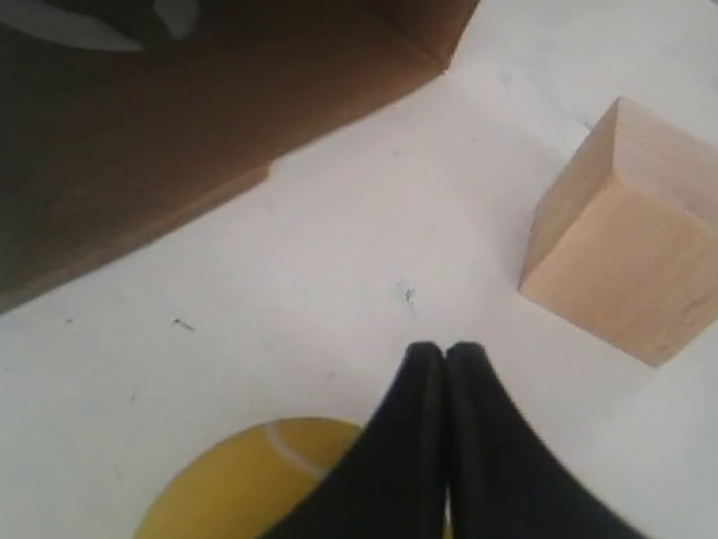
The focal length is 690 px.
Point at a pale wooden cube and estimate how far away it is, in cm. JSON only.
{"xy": [648, 242], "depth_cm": 21.7}
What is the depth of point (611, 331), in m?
0.242
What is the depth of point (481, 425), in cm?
8.8
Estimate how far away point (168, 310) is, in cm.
18.3
